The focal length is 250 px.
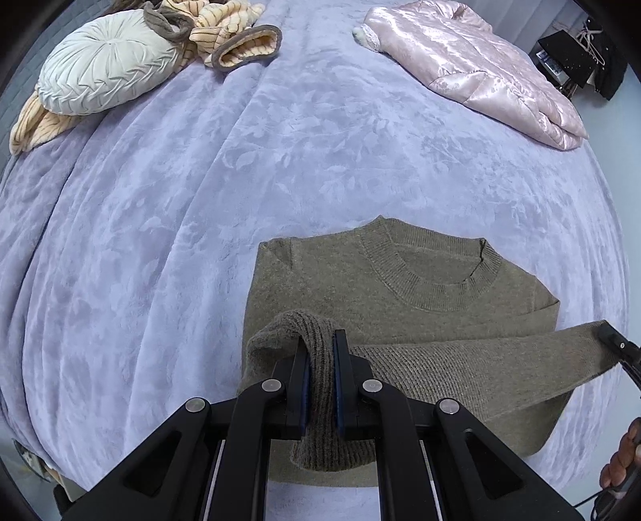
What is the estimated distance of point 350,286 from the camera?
0.253m

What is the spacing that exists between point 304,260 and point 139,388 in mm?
254

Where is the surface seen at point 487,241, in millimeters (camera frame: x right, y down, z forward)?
(209, -41, 263)

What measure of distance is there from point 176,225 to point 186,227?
2.7cm

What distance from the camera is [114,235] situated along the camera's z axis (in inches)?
9.87

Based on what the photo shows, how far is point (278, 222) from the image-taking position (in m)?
0.262

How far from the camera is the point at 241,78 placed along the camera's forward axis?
0.995ft

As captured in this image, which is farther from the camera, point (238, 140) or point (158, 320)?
point (238, 140)

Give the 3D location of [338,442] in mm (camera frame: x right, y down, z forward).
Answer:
(6, 69, 84)

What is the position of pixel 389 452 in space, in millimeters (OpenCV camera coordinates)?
(17, 45, 48)

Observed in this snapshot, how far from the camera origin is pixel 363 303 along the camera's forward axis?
25.1cm

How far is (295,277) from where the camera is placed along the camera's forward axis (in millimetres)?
247

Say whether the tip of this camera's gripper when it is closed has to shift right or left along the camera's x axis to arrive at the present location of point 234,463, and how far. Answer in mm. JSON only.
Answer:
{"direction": "left", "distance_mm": 21}

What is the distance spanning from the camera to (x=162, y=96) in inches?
11.61

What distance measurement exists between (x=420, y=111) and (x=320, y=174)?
0.221 m

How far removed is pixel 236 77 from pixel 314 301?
0.389 metres

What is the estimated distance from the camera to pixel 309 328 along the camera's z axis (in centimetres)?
10.6

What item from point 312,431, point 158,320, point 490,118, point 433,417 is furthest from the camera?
point 490,118

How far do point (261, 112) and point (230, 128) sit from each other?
0.160 ft

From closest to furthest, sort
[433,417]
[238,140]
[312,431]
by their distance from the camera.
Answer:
[433,417], [312,431], [238,140]

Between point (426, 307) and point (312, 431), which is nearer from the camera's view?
point (312, 431)

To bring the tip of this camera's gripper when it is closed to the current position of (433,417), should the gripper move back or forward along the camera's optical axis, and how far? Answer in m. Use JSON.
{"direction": "back", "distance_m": 0.066}

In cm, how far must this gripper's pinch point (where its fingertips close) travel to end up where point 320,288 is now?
12.0

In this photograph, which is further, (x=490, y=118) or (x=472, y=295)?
(x=490, y=118)

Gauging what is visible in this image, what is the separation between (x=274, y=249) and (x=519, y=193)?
0.385 metres

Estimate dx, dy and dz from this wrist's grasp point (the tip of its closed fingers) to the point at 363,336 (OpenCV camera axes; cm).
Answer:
(4.1, 2.8, 11.0)

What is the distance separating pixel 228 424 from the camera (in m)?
0.064
